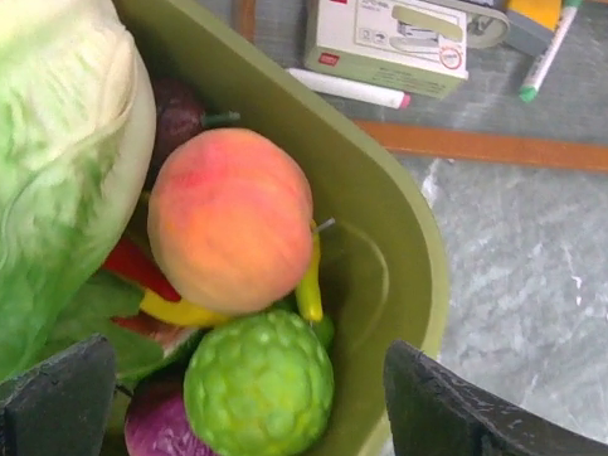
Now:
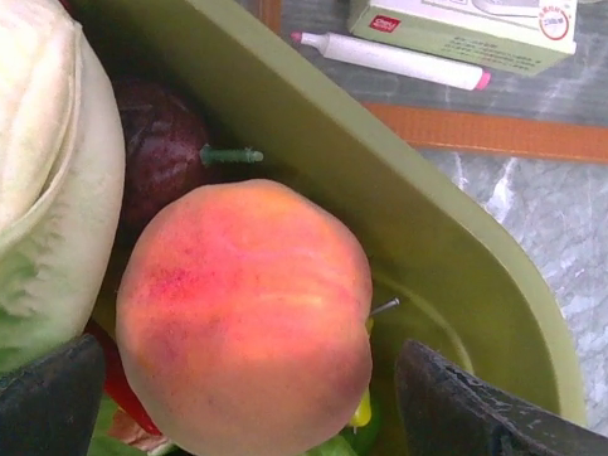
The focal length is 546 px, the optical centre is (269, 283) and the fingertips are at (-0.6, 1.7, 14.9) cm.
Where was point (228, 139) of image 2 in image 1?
[218, 111]
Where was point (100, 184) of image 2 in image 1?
[143, 128]
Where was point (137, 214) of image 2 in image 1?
[162, 151]
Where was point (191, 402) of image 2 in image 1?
[199, 249]
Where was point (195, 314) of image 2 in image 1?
[199, 195]
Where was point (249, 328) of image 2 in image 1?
[234, 201]
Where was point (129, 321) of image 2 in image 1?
[158, 205]
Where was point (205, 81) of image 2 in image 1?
[205, 73]
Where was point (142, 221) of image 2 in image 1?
[166, 154]
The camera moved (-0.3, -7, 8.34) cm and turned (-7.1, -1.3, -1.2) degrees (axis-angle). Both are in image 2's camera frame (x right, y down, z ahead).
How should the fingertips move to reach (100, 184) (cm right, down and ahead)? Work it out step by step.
In image 1: (143, 128)
Lens distortion: small
Without the rotation = (143, 128) rotated by (7.1, 1.3, 1.2) degrees = (155, 50)
Shift in y = 50 − 184 = -134 px
Pixels from centre = 50 − 283 = -233 px
Depth = (focal length × move down − pixels from centre × move ahead) / shift = (546 × (-7) − (-233) × 8.34) / (-134) = (-3822 − (-1943.22)) / (-134) = -1878.78 / (-134) = 14.0 cm
Right of the camera = (x − centre x) × depth / focal length = (100 − 269) × 14.0 / 546 = -4.3 cm
Down from the camera = (y − centre y) × depth / focal length = (184 − 283) × 14.0 / 546 = -2.5 cm
From the fingertips = (right, down, depth) − fingertips = (-4.3, -2.5, 14.0) − (-0.6, 1.7, 14.9) = (-3.7, -4.2, -0.9) cm
Is that point where the fingertips would close? no
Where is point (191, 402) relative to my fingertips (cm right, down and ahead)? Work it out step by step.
In image 1: (199, 249)
Lens distortion: small
Without the rotation = (199, 249) rotated by (7.1, 1.3, 1.2) degrees = (212, 179)
Shift in y = 179 − 402 = -223 px
Pixels from centre = 179 − 283 = -104 px
Depth = (focal length × move down − pixels from centre × move ahead) / shift = (546 × (-7) − (-104) × 8.34) / (-223) = (-3822 − (-867.36)) / (-223) = -2954.64 / (-223) = 13.2 cm
Right of the camera = (x − centre x) × depth / focal length = (191 − 269) × 13.2 / 546 = -1.9 cm
Down from the camera = (y − centre y) × depth / focal length = (402 − 283) × 13.2 / 546 = 2.9 cm
From the fingertips = (right, down, depth) − fingertips = (-1.9, 2.9, 13.2) − (-0.6, 1.7, 14.9) = (-1.3, 1.2, -1.7) cm
Is that point where the fingertips would close? yes
